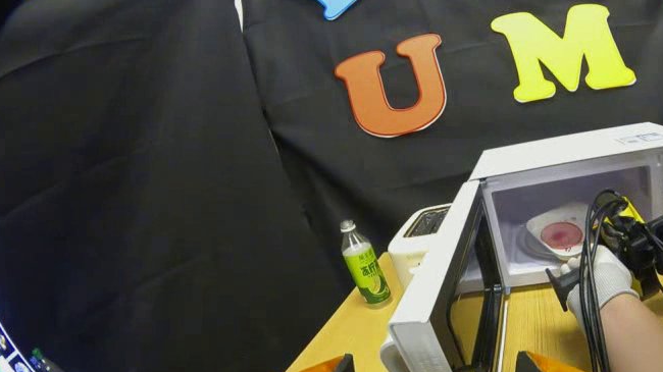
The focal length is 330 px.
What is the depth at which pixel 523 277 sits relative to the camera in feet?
1.478

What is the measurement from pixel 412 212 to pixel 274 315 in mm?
512

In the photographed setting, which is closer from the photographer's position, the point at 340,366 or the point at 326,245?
the point at 340,366

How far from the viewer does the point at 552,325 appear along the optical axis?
343mm

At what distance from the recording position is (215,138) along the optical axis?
33.29 inches

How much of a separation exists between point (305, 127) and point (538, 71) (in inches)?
25.60

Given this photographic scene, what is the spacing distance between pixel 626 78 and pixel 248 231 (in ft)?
3.610

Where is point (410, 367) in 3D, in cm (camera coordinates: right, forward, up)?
(4.5, 18.7, -14.1)

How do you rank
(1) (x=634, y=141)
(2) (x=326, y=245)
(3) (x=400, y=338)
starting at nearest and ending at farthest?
(3) (x=400, y=338), (1) (x=634, y=141), (2) (x=326, y=245)

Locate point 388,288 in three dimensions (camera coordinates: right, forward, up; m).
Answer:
(0.103, 0.604, -0.229)

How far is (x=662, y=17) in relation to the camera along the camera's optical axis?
1.344 feet

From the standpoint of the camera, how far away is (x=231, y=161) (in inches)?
33.95

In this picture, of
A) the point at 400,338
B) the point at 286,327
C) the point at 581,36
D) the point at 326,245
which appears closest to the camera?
the point at 400,338

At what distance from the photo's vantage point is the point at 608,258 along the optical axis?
0.716 ft

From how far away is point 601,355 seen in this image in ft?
0.506

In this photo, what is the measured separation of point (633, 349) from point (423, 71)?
2.661 feet

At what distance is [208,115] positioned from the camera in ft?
2.745

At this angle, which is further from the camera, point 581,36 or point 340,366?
point 581,36

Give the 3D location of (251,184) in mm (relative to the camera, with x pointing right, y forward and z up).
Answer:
(-224, 888, 7)

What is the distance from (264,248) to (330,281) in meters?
0.249

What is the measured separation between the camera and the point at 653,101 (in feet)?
1.633

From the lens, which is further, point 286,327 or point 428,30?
point 286,327

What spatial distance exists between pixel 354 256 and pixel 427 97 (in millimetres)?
499
